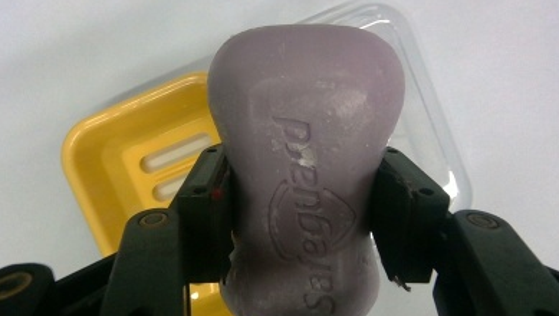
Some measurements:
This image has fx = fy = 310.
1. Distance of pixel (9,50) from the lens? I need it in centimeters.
~17.4 cm.
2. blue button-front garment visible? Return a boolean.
False
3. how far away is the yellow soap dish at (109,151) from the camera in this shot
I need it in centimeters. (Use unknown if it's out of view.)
~16.3 cm.
